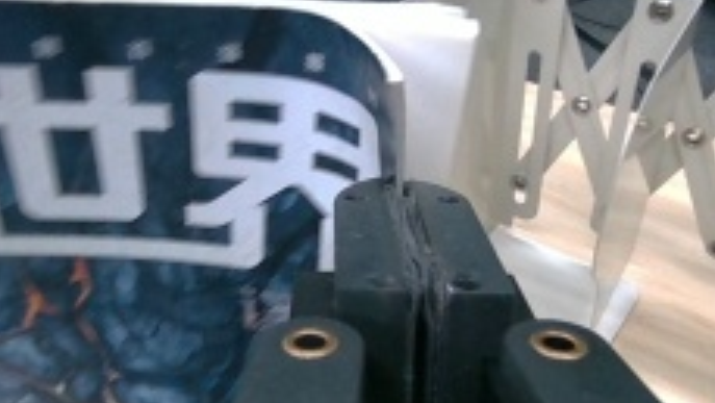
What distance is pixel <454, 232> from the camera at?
0.089 metres.

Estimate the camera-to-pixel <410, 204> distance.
0.099 metres.

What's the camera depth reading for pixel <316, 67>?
0.108 metres.

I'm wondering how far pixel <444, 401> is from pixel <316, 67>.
0.055 metres.

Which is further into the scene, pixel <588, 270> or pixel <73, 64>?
Pixel <588, 270>.

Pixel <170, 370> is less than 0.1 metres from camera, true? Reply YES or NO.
NO.

